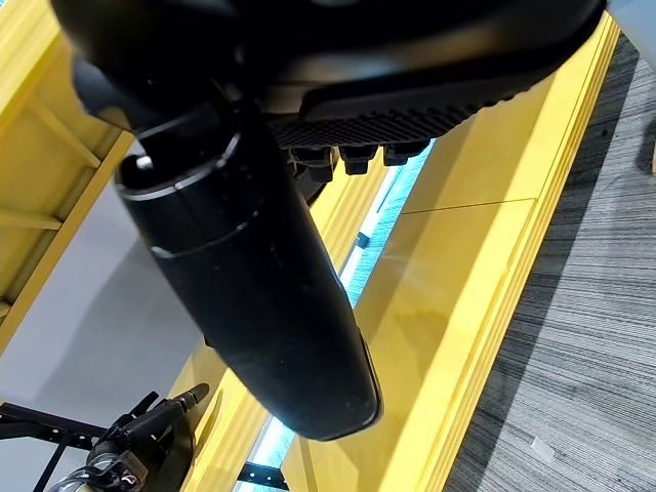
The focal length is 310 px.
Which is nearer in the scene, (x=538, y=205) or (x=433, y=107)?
(x=433, y=107)

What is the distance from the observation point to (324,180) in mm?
131

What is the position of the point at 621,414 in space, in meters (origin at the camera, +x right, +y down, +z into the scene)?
(0.468, 0.254, 0.486)

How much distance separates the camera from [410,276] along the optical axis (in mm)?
717

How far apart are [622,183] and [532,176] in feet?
0.88

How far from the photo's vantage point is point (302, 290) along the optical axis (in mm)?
68

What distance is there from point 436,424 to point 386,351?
0.20m

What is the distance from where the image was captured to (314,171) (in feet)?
0.40

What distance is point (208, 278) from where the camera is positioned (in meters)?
0.06

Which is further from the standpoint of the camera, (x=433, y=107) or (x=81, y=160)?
(x=81, y=160)

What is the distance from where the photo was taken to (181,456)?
0.40 m

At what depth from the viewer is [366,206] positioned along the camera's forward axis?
1.331 ft

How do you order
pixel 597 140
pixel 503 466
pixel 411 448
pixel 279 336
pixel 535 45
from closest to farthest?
pixel 535 45, pixel 279 336, pixel 411 448, pixel 503 466, pixel 597 140

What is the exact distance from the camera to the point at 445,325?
1.793 ft

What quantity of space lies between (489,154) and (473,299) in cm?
36.2

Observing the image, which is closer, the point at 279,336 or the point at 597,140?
the point at 279,336

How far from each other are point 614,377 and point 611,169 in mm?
446

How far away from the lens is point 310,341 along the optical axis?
7.3 centimetres

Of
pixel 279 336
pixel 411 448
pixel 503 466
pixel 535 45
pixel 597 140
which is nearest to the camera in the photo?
pixel 535 45

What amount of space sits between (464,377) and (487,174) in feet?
1.40

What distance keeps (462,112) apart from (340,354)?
2.47 inches

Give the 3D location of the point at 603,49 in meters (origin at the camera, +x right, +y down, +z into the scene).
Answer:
(0.512, -0.381, 0.567)

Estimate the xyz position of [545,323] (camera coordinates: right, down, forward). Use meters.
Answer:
(0.455, 0.142, 0.646)
